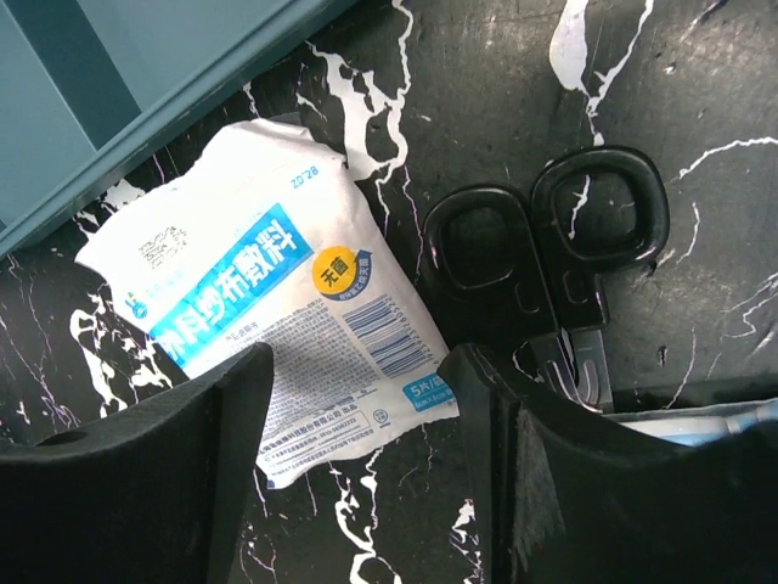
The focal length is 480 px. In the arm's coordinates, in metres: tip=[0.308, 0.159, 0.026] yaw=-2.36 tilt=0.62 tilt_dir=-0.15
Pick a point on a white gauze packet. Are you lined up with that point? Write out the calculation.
White gauze packet: at (260, 246)
Going straight down, the gripper lands at: (363, 350)
Gap right in the picture ≈ -0.026 m
Gap up in the picture ≈ 0.033 m
Picture right, in the arm's axes = (cos(yaw), sin(yaw)) = (cos(-2.36), sin(-2.36)) = (-0.710, -0.704)
Picture up, in the arm's axes = (-sin(yaw), cos(yaw)) = (0.704, -0.710)
Move = gap right × picture right + gap up × picture up = -0.026 × (-0.710, -0.704) + 0.033 × (0.704, -0.710) = (0.042, -0.005) m
New position = tip + move = (0.308, 0.159) + (0.042, -0.005) = (0.350, 0.154) m
Length of the move = √(0.042² + (-0.005)²) = 0.042 m
Lined up (within 0.02 m)? 0.042 ≥ 0.02, so no
